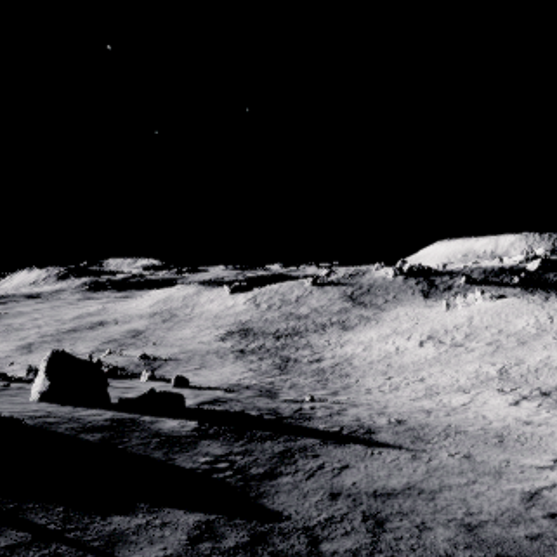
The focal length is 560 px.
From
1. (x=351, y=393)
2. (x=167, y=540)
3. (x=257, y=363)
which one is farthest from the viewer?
(x=257, y=363)

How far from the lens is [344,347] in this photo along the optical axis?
237 ft

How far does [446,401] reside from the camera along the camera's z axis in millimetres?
36108

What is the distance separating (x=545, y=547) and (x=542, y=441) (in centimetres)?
1200

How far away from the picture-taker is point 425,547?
1130cm

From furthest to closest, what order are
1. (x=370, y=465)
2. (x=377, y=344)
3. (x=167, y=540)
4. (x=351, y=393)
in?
(x=377, y=344)
(x=351, y=393)
(x=370, y=465)
(x=167, y=540)

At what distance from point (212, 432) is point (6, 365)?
190 feet

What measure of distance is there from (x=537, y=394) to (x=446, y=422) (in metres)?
12.7

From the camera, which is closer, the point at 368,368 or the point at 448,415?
the point at 448,415

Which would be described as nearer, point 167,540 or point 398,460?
point 167,540

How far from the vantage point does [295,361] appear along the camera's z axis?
6283cm

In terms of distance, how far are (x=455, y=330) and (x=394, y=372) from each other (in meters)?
19.9

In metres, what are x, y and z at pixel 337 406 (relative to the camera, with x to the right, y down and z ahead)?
(3.42, 7.74, 32.02)

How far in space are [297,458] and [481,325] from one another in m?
56.8

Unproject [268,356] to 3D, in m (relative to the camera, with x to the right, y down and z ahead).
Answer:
(-1.37, 10.06, 67.43)

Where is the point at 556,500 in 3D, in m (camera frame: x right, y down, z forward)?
(7.84, 6.39, 15.42)

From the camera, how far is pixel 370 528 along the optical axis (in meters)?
12.1

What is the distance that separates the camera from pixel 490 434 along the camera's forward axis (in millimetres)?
24066

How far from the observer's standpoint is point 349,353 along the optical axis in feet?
222

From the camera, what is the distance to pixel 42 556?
8.53 meters

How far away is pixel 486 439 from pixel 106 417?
15.8 metres

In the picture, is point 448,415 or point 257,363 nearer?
point 448,415

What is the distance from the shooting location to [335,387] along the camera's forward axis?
150 ft
